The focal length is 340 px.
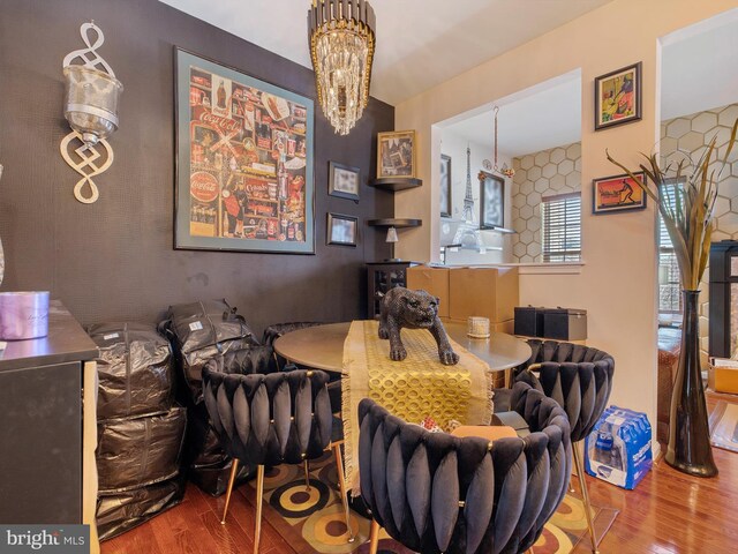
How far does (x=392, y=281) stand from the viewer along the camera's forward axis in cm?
301

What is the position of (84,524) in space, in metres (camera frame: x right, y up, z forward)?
(-0.63, -0.55, 0.76)

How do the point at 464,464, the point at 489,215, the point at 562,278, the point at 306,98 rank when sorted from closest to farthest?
the point at 464,464 → the point at 562,278 → the point at 306,98 → the point at 489,215

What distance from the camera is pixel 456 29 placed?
2473 millimetres

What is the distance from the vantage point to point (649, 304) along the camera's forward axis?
2045 millimetres

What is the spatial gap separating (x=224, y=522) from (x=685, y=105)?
5281mm

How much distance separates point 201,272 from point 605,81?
116 inches

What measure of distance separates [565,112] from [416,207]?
1965 millimetres

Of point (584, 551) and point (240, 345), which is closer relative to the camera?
point (584, 551)

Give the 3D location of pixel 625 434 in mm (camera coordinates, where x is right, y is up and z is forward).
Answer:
(1352, -830, 1810)

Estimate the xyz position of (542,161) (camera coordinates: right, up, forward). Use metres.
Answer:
(2.51, 1.67, 4.96)

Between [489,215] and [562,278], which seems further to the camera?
[489,215]

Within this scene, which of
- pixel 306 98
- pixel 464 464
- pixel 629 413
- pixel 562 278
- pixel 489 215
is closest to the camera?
pixel 464 464

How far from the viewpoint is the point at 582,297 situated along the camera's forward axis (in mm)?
2322

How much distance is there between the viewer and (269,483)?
1862mm

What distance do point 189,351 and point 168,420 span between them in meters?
0.34

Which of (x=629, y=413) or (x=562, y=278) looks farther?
(x=562, y=278)

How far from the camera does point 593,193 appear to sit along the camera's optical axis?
7.45 ft

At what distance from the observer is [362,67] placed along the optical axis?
1.65 meters

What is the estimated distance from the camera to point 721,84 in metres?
3.15

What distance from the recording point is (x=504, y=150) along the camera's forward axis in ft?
16.2

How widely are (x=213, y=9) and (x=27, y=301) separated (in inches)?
90.5

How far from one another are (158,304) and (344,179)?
5.97 feet
